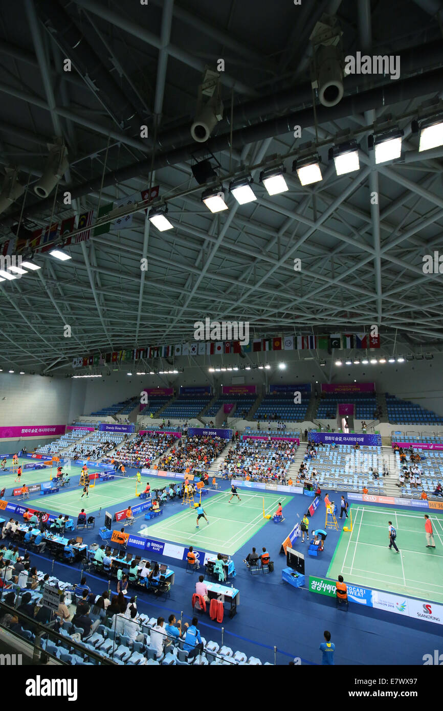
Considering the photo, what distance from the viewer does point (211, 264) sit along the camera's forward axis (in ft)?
66.5

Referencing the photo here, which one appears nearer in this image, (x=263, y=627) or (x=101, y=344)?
(x=263, y=627)

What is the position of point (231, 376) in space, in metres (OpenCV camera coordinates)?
(1.75, 3.46, 56.38)

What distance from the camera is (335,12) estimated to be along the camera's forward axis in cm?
641

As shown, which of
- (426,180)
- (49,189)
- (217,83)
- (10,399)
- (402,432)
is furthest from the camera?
(10,399)

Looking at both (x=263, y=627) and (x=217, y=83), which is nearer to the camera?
(x=217, y=83)

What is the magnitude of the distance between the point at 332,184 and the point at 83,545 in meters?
18.4

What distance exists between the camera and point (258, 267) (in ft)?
65.8

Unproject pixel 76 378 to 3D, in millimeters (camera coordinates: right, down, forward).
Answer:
(-29120, 4674, 67750)

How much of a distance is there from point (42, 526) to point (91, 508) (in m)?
7.17

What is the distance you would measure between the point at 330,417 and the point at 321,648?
35.8m

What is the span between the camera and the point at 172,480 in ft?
115

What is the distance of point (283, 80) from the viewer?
8.25 meters

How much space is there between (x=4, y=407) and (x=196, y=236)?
172ft

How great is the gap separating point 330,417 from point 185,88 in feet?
129

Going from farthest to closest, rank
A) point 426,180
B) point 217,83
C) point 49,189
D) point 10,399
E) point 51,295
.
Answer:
point 10,399 > point 51,295 > point 426,180 > point 49,189 > point 217,83

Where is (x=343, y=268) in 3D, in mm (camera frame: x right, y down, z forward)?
(7339, -5247, 20297)

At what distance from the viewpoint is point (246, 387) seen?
5434 centimetres

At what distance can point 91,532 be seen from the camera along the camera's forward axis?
19062 millimetres

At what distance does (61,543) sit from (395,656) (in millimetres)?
13692

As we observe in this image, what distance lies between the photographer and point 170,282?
2303 cm

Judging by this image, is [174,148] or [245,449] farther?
[245,449]
